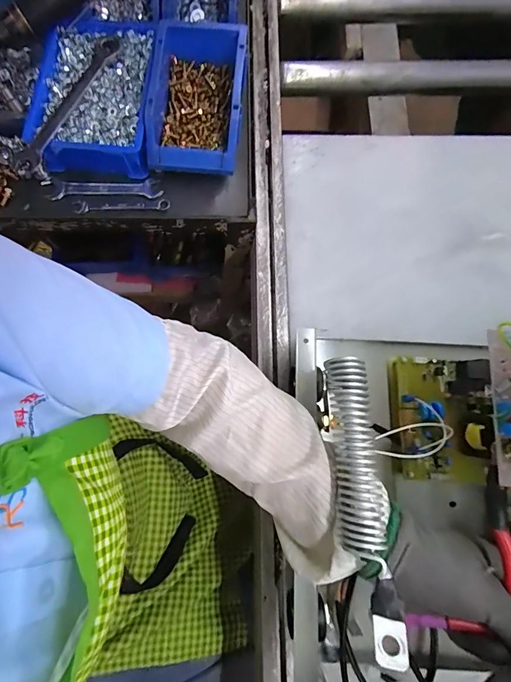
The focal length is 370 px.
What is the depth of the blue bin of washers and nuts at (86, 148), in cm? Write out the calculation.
Edges: (92, 19), (93, 175)
True size: about 20.7 cm
Size in pixels = sqrt((93 - 92)^2 + (175 - 19)^2) = 156 px
Depth = focal length * true size / size in pixels = 370 * 20.7 / 156 = 49.1 cm
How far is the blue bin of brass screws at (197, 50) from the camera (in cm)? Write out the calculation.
Edges: (200, 23), (189, 174)
True size: about 19.8 cm
Size in pixels = sqrt((200 - 189)^2 + (174 - 23)^2) = 151 px
Depth = focal length * true size / size in pixels = 370 * 19.8 / 151 = 48.5 cm
